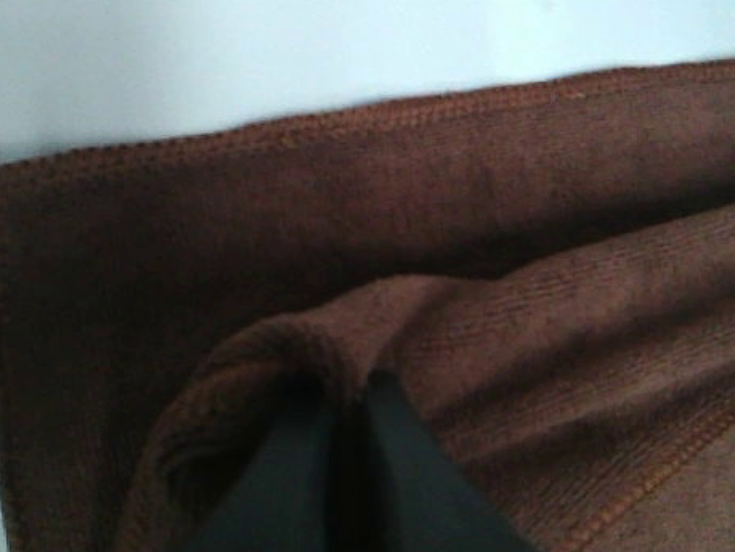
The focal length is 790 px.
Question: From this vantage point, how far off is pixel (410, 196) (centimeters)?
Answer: 17.0 cm

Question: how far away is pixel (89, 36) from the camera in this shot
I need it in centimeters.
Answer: 13.7 cm

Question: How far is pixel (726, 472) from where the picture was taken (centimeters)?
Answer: 22.4 cm

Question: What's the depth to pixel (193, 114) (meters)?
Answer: 0.147 m

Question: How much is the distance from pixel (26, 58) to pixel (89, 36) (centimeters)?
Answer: 1.1 cm

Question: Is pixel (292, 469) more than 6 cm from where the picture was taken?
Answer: Yep

